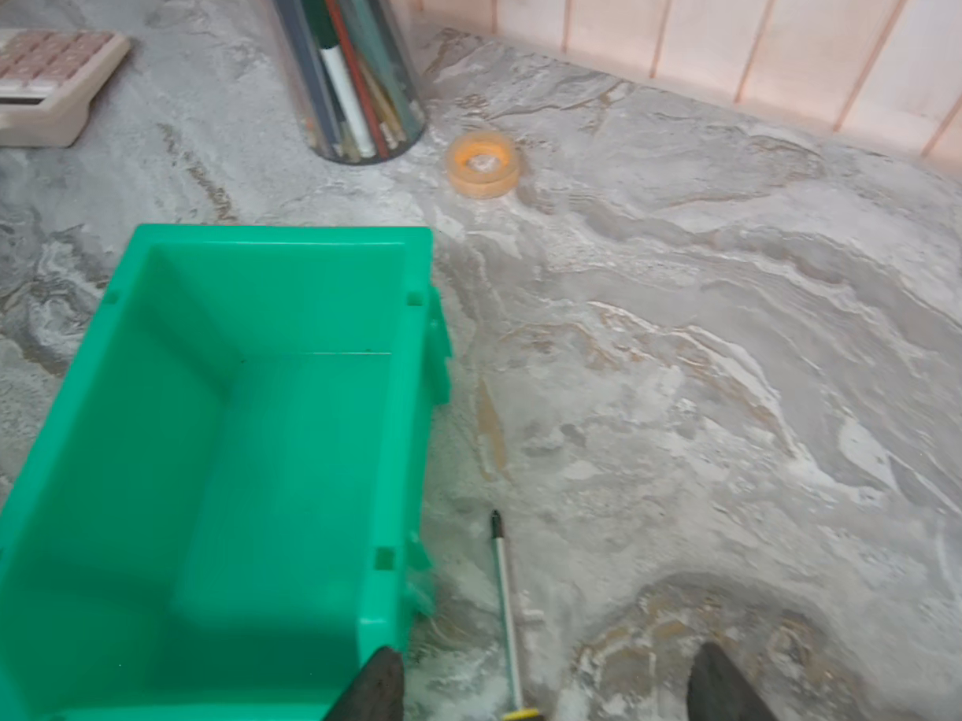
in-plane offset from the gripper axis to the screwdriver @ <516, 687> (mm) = left 10, down 108
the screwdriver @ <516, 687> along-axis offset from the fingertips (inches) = 2.8
